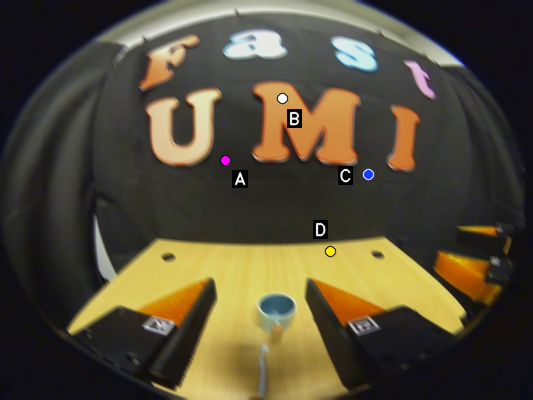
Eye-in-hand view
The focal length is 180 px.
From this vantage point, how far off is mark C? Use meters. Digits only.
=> 0.60
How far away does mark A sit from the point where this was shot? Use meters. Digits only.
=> 0.58
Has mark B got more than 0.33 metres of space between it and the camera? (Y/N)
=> Y.
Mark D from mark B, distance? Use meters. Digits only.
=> 0.65
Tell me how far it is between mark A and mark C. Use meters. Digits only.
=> 0.54
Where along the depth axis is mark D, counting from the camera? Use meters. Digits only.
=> 0.62
